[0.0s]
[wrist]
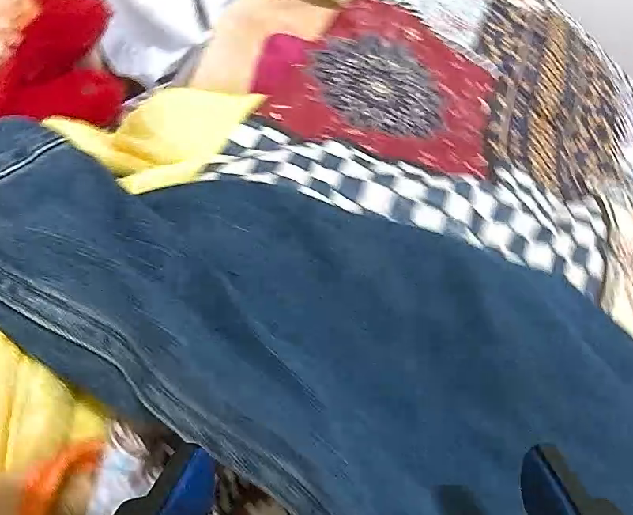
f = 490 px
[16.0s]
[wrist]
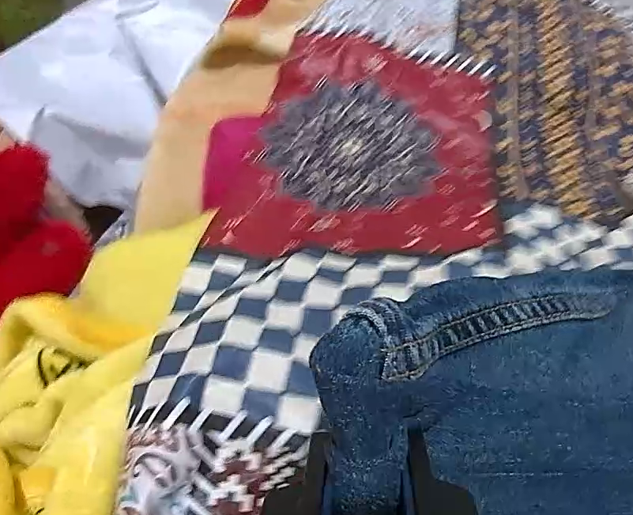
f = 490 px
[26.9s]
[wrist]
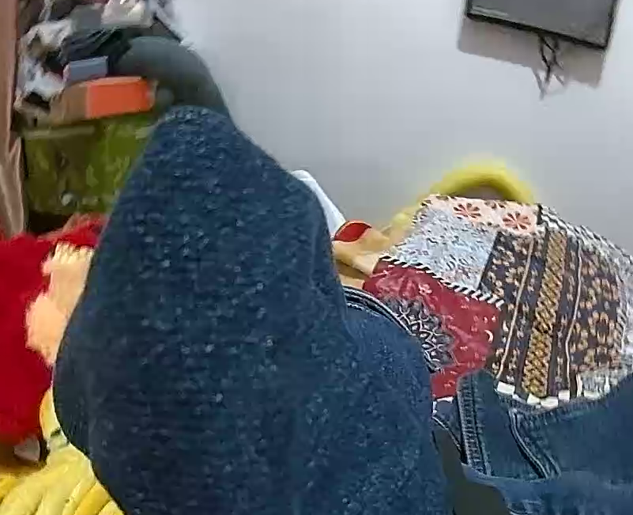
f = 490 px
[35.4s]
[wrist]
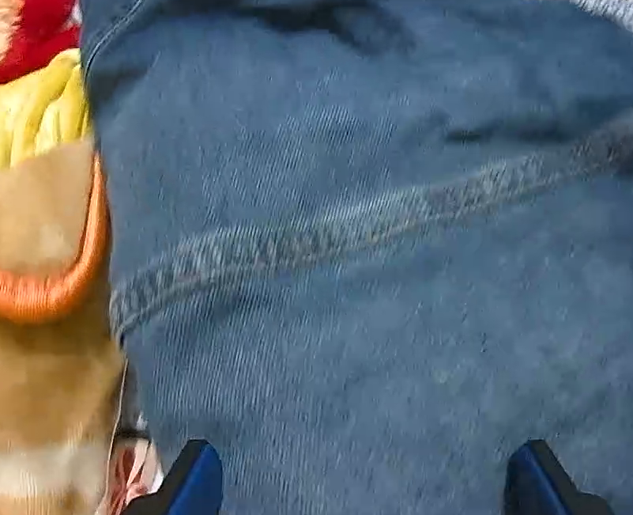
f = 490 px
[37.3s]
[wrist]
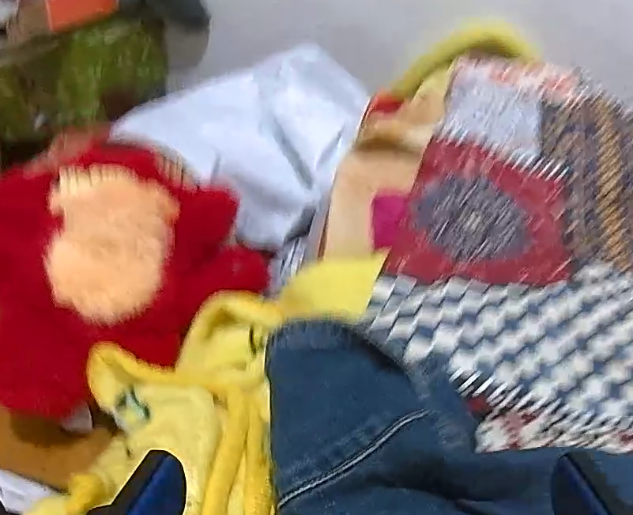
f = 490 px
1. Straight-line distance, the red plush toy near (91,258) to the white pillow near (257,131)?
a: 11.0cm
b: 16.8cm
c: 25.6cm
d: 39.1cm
d: 39.1cm
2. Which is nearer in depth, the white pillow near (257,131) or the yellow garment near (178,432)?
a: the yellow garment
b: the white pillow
a: the yellow garment
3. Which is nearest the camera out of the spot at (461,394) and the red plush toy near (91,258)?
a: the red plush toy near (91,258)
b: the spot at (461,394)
b: the spot at (461,394)
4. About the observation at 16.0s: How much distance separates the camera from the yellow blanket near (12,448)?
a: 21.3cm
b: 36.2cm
a: 21.3cm
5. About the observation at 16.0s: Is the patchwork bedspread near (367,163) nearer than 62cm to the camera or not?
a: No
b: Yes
b: Yes
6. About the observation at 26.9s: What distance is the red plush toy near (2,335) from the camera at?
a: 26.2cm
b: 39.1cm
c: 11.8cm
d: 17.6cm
b: 39.1cm
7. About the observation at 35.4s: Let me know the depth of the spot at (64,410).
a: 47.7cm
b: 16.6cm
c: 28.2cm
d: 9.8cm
b: 16.6cm
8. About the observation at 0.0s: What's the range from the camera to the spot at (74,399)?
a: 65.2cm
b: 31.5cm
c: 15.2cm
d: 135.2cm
c: 15.2cm
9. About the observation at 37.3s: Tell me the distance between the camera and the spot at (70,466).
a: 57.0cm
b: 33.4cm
b: 33.4cm
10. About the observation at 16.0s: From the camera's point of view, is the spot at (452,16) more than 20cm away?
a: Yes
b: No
a: Yes
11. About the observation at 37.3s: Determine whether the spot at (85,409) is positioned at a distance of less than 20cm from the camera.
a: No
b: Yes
a: No
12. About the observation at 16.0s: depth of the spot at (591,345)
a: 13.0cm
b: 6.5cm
a: 13.0cm
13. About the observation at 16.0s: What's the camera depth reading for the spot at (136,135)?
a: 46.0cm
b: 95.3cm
a: 46.0cm
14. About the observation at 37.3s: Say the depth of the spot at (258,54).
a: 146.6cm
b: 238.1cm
a: 146.6cm
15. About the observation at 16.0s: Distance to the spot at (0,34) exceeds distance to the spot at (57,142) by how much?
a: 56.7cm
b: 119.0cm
a: 56.7cm
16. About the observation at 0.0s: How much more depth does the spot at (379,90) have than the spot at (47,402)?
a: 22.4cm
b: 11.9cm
a: 22.4cm
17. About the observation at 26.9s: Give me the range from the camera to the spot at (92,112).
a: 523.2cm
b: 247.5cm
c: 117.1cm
c: 117.1cm
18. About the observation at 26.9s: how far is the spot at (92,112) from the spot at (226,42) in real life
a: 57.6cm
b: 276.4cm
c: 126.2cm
a: 57.6cm
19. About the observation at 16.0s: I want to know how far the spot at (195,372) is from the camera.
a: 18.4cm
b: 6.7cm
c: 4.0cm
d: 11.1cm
a: 18.4cm
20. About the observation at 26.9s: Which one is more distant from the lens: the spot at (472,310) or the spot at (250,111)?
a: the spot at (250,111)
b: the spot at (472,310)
a: the spot at (250,111)
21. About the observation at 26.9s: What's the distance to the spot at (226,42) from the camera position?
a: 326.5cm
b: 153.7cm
b: 153.7cm
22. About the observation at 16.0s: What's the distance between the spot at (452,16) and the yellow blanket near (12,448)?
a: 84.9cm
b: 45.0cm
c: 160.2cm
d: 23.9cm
b: 45.0cm
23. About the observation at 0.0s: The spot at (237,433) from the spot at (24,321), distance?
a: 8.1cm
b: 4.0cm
a: 8.1cm
